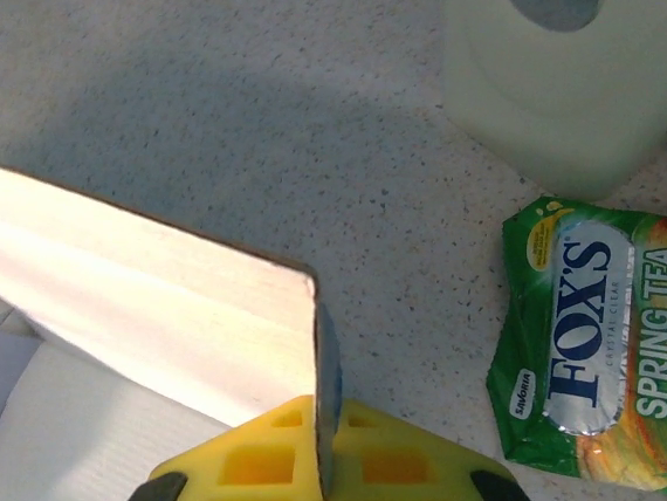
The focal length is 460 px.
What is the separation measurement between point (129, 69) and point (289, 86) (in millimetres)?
135

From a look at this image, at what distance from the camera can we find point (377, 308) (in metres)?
0.25

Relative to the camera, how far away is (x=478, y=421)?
21.9 centimetres

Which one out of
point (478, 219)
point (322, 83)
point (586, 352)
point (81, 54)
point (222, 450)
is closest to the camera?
point (222, 450)

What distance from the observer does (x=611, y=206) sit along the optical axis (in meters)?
0.25

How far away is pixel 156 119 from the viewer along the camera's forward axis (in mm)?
326

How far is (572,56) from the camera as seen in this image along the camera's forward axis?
0.18 metres

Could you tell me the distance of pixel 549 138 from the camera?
0.747ft

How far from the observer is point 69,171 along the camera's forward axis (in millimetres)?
320

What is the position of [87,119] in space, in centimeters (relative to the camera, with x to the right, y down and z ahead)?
(-18.5, -9.8, 33.7)

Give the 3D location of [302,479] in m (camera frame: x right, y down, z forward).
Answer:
(-0.004, 0.031, 0.062)

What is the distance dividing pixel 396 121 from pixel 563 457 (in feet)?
0.67

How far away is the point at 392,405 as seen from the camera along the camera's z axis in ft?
0.75

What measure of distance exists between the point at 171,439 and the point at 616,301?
0.22 meters

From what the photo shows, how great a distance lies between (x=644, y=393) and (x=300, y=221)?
7.36 inches

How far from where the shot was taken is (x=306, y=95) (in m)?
0.31

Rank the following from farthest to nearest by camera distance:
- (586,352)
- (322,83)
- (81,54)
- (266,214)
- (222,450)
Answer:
(81,54), (322,83), (266,214), (586,352), (222,450)

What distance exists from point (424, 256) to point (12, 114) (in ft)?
1.11

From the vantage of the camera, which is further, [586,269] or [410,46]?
[410,46]

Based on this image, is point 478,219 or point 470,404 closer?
point 470,404

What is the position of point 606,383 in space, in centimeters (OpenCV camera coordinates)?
(11.5, 5.6, 19.4)

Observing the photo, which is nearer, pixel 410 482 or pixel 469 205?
pixel 410 482
